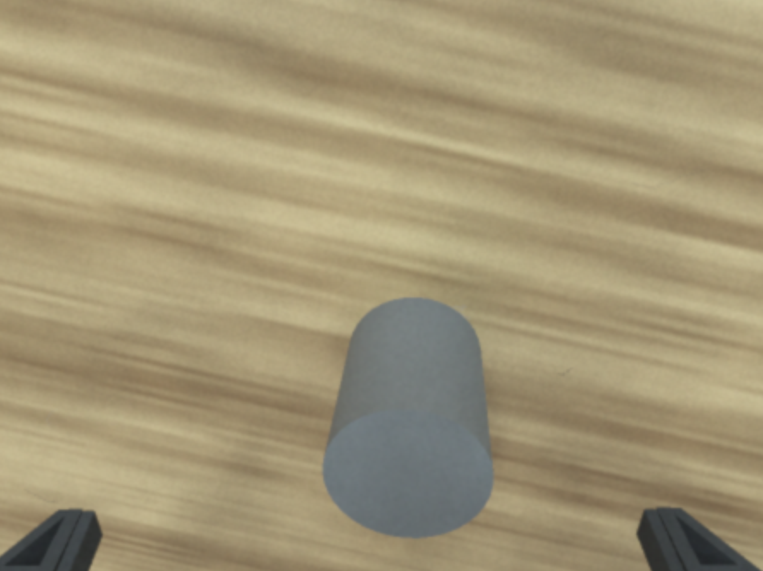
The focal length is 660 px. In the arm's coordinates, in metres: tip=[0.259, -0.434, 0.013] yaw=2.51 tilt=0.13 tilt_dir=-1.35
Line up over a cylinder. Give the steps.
Cylinder: at (411, 423)
Going straight down, the gripper lands at: (377, 446)
Offset right in the picture ≈ 0.007 m
Offset up in the picture ≈ 0.006 m
Picture right, in the arm's axes = (cos(yaw), sin(yaw)) = (cos(2.51), sin(2.51)) = (-0.807, 0.590)
Picture up, in the arm's axes = (-sin(yaw), cos(yaw)) = (-0.590, -0.807)
Move = offset right × picture right + offset up × picture up = 0.007 × (-0.807, 0.590) + 0.006 × (-0.590, -0.807) = (-0.009, -0.001) m
New position = tip + move = (0.259, -0.434) + (-0.009, -0.001) = (0.250, -0.435) m
Distance to move = √((-0.009)² + (-0.001)²) = 0.009 m
Lined up before moving (within 0.02 m)? 0.009 < 0.02, so yes
